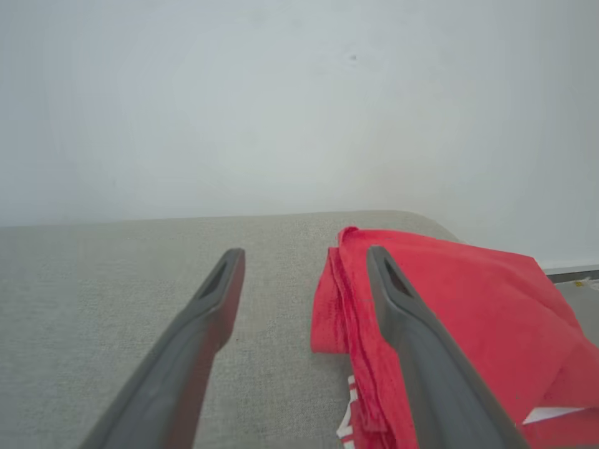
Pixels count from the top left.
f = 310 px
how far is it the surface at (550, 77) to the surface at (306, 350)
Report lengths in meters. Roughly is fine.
Roughly 0.69 m.
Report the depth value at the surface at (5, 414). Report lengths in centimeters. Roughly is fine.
Roughly 19 cm.
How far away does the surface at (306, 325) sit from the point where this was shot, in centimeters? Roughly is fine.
Roughly 26 cm.
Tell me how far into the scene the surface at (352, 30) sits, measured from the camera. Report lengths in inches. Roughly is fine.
Roughly 19 in.
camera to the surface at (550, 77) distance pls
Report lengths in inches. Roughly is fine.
Roughly 22 in.
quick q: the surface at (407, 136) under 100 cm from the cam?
Yep.
